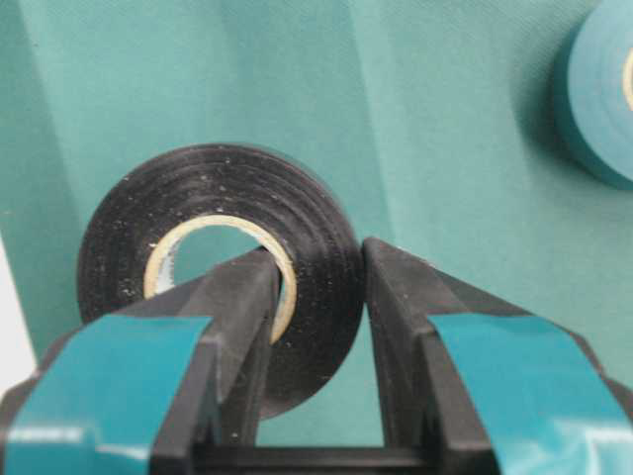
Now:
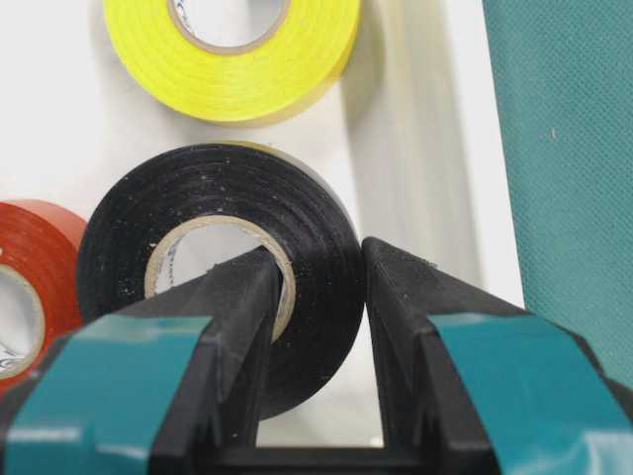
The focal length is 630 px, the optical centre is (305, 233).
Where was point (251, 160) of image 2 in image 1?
moved
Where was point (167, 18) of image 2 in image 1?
out of view
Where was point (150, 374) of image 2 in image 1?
on the gripper
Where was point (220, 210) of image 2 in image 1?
moved
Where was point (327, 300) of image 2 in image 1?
moved
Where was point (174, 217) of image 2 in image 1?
moved
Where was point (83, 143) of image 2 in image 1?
out of view
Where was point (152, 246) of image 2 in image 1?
moved
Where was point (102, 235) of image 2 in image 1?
moved
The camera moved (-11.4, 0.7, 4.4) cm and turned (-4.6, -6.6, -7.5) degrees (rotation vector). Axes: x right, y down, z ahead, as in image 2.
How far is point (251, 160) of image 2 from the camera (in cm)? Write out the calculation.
In image 1: it moved, so can't triangulate
Depth by eye ~ 13.4 cm
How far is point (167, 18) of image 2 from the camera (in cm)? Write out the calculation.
In image 1: out of view, so can't triangulate
Depth by eye ~ 18.0 cm
